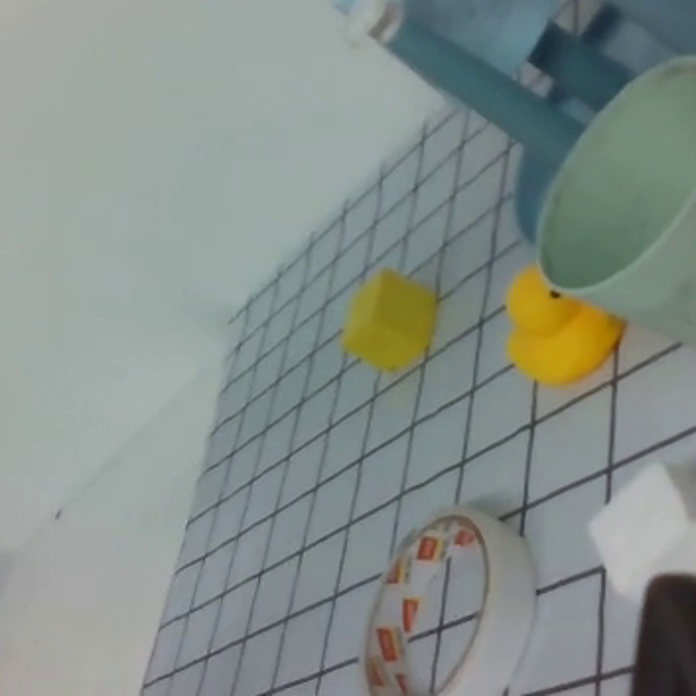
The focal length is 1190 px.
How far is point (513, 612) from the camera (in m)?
0.41
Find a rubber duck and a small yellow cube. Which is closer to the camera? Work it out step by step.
Rubber duck: pixel (560, 338), depth ≈ 43.8 cm
Small yellow cube: pixel (391, 318), depth ≈ 56.8 cm
Compare the depths: 43.8 < 56.8
Closer to the camera: rubber duck
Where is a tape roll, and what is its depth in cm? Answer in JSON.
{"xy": [460, 535], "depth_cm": 46.1}
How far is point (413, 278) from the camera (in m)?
0.62
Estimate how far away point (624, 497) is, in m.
0.35
